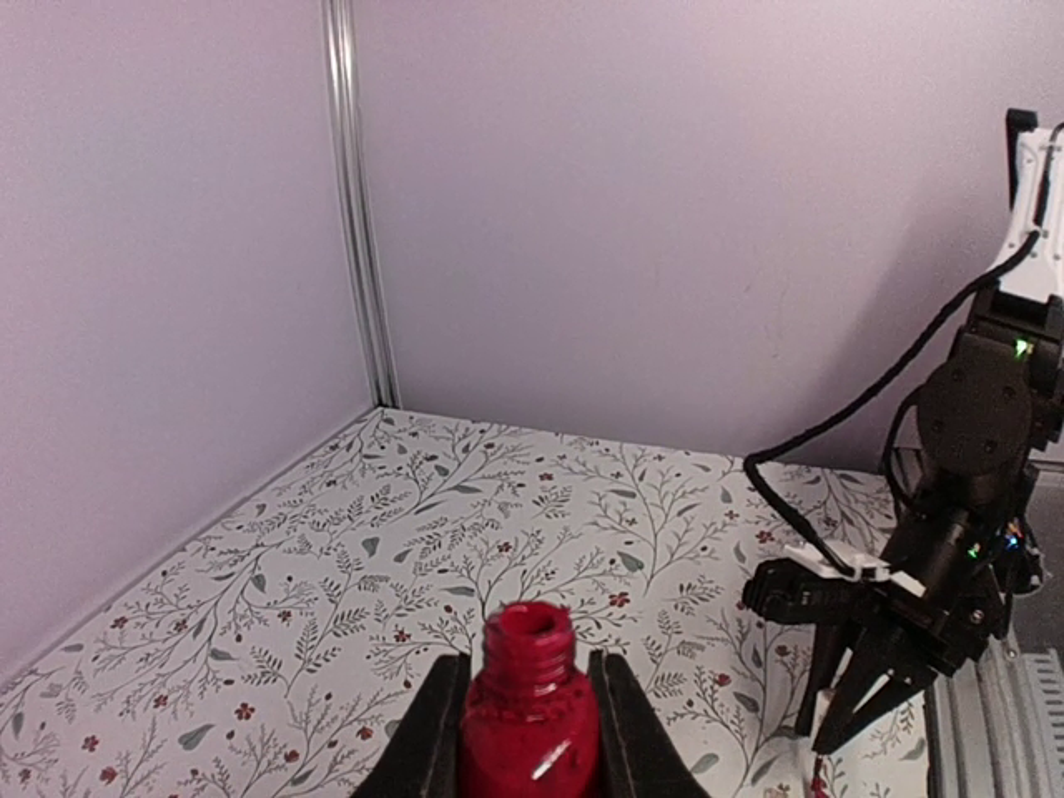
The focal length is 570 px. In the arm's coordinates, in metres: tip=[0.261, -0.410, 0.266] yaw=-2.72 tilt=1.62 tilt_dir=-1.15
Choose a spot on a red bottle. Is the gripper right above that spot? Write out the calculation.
Red bottle: at (529, 707)
Where the gripper would land: below the picture
Error right in the picture ≈ 0.001 m
Error up in the picture ≈ -0.021 m, ignoring height (the point only appears above the landing spot because of the viewpoint)
Picture right, in the arm's axes = (cos(yaw), sin(yaw)) = (cos(-2.72), sin(-2.72)) = (-0.912, -0.409)
Picture up, in the arm's axes = (-sin(yaw), cos(yaw)) = (0.409, -0.912)
Move = error right × picture right + error up × picture up = 0.001 × (-0.912, -0.409) + (-0.021) × (0.409, -0.912) = (-0.010, 0.019) m
New position = tip + move = (0.261, -0.410) + (-0.010, 0.019) = (0.251, -0.391) m
Length of the move = √((-0.010)² + 0.019²) = 0.021 m
Lined up (within 0.02 m)? 0.021 ≥ 0.02, so no
